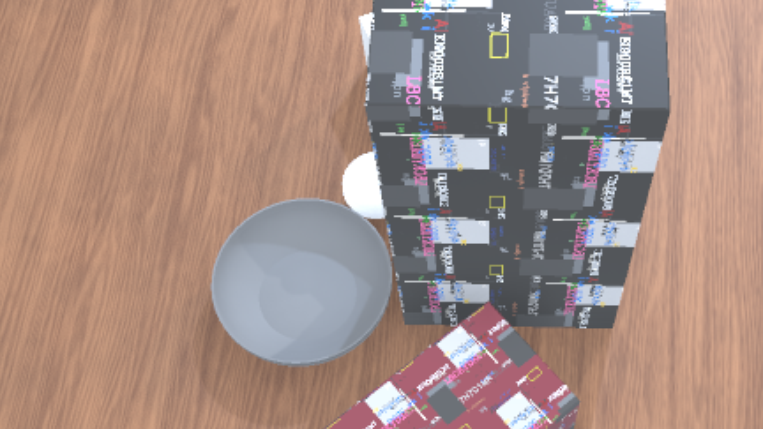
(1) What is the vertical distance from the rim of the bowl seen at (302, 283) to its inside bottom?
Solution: Approx. 26 millimetres
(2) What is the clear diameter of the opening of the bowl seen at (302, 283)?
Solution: Approx. 109 millimetres
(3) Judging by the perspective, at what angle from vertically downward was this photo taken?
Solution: Approx. 28 degrees
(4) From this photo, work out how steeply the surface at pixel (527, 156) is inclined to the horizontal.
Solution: Approx. 90 degrees
